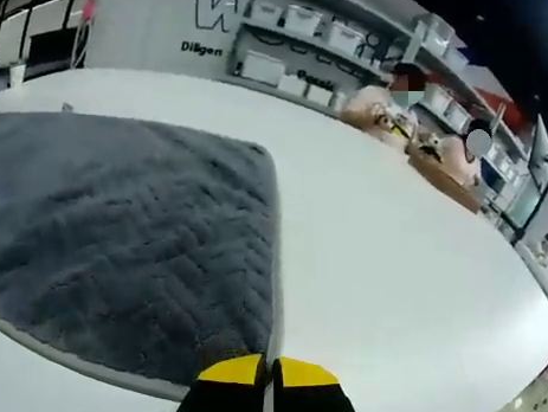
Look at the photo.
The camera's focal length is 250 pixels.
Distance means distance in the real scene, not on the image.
How far is pixel column 275, row 230 from pixel column 305, row 98? Answer: 235.7 centimeters
How far away does pixel column 275, row 230 sit from the point where this was shot? Answer: 21.0 centimeters
what is distance of pixel column 236, row 251 to the camera Answer: 16.8 centimeters
Pixel column 305, row 98: less than 100 centimeters from camera? (Y/N) Answer: N
